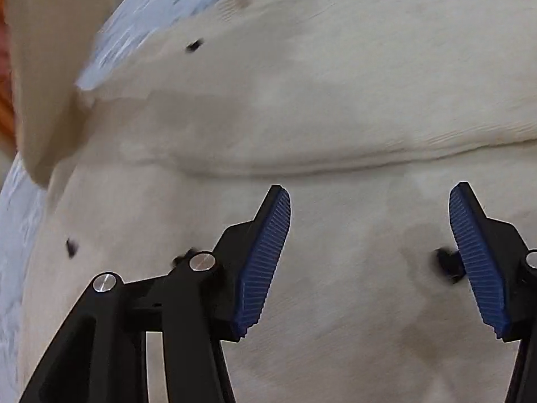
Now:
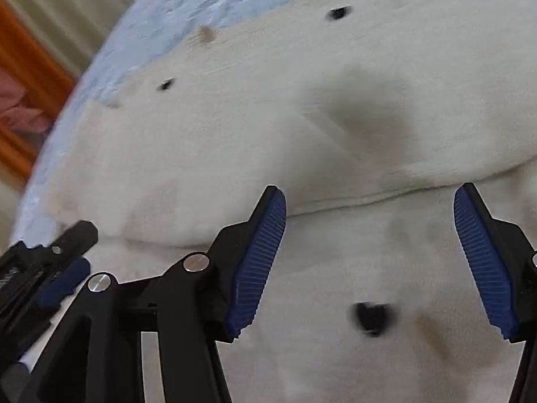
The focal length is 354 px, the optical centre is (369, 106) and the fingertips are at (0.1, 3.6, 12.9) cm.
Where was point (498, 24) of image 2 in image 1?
out of view
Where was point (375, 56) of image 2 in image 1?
[432, 28]
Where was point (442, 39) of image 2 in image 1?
[500, 18]
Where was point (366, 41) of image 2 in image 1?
[421, 15]
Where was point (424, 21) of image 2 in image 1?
[481, 2]
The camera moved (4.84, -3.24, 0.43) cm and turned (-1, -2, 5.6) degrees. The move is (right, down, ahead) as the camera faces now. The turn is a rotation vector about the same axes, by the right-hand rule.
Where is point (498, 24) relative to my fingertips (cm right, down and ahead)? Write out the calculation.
In image 1: out of view, so can't triangulate
Estimated depth: about 22.7 cm
Right of the camera: about 8.8 cm
Down from the camera: about -5.7 cm
From the fingertips = (right, down, depth) - fingertips = (8.8, -5.7, 22.7) - (0.1, 3.6, 12.9) = (8.7, -9.3, 9.8) cm
Between the fingers? no
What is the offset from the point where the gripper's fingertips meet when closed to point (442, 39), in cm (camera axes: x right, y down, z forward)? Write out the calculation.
In image 1: (500, 18)
Lens distortion: too large to triangulate
Estimated depth: about 24.0 cm
Right of the camera: about 5.1 cm
Down from the camera: about -4.7 cm
From the fingertips = (right, down, depth) - fingertips = (5.1, -4.7, 24.0) - (0.1, 3.6, 12.9) = (5.0, -8.3, 11.1) cm
Between the fingers? no
